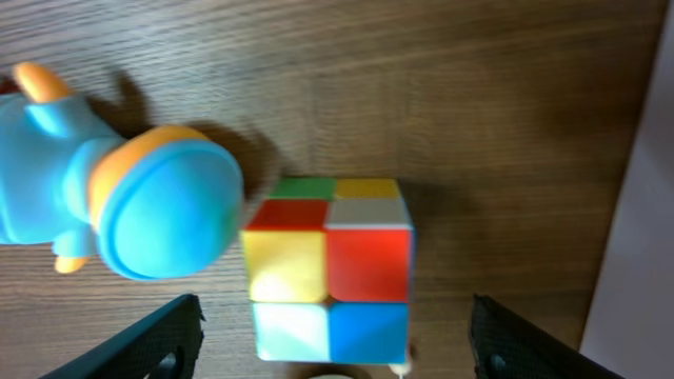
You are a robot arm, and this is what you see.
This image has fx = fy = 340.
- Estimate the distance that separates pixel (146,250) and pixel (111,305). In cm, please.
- 9.9 cm
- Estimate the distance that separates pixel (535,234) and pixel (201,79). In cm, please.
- 15.2 cm
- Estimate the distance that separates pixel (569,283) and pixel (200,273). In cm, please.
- 17.1 cm
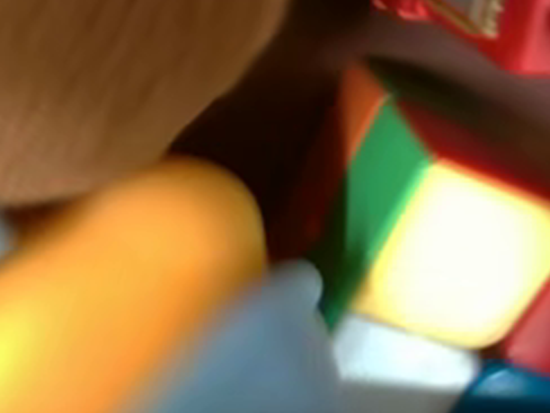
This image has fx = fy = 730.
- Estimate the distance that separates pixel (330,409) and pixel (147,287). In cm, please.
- 3.1 cm
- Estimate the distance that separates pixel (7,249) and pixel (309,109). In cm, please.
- 5.7 cm
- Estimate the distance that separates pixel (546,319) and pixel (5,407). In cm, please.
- 7.6 cm
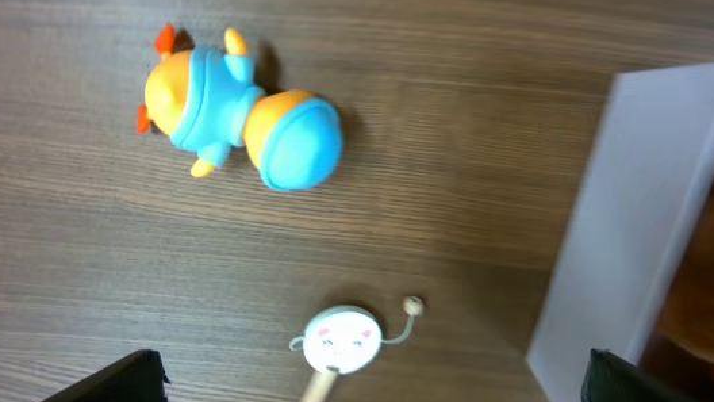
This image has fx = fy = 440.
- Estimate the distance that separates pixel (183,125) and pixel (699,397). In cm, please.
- 37.3 cm
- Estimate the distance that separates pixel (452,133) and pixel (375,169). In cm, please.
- 5.1 cm
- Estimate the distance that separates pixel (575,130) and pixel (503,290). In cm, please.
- 10.9 cm
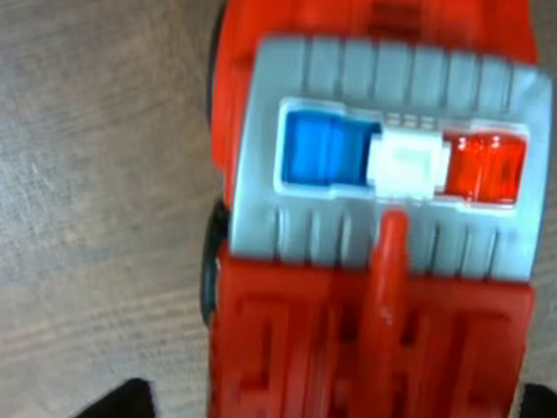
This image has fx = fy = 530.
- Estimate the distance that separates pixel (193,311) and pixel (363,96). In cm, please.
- 9.9 cm
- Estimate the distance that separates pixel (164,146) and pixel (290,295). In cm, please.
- 7.6 cm
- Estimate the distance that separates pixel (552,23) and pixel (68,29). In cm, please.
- 11.7 cm
